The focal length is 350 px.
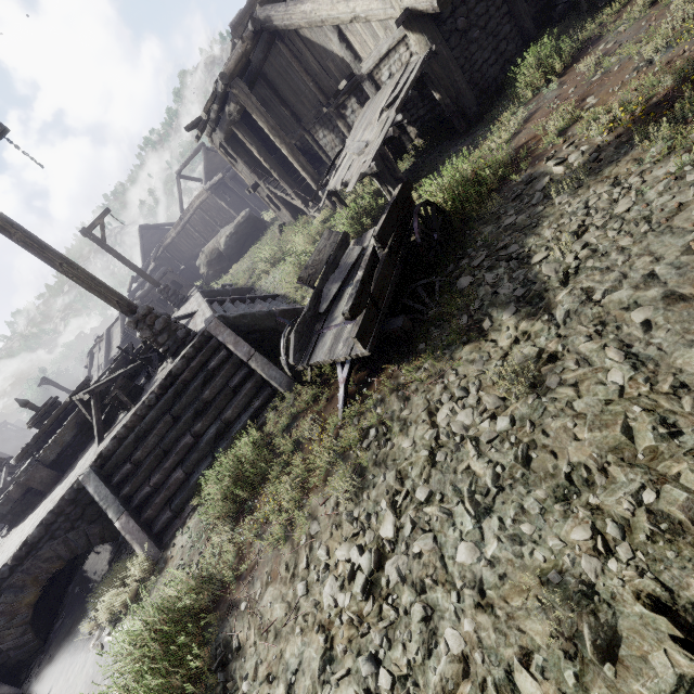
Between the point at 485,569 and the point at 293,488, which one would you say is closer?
the point at 485,569

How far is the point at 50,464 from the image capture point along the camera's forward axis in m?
8.95

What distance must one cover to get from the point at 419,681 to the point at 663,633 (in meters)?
1.48

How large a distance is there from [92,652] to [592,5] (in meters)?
15.6

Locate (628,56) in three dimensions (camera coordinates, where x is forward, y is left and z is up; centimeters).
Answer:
(538, -436, 450)

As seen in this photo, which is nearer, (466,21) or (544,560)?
(544,560)

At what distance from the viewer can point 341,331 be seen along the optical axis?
5000 millimetres

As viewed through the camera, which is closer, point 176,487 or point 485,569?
point 485,569

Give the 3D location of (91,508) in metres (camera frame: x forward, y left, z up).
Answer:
(6.80, 5.01, -3.16)

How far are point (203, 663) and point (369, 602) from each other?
2.13 m

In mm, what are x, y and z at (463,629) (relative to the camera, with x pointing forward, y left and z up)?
(2328, -782, -1895)

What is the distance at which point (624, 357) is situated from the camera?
2.67 m

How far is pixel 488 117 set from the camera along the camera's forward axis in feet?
26.2

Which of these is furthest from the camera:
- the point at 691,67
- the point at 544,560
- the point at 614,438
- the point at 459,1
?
the point at 459,1

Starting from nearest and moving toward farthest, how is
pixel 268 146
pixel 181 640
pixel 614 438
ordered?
pixel 614 438 < pixel 181 640 < pixel 268 146

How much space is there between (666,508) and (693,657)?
0.69m

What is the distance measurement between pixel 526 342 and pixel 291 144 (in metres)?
11.2

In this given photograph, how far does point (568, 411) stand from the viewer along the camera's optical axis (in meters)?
2.73

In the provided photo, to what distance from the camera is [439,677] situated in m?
2.26

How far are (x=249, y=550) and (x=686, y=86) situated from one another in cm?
763

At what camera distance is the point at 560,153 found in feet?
16.5

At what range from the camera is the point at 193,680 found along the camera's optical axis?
3.62 metres

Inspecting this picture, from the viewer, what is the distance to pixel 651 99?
4371mm
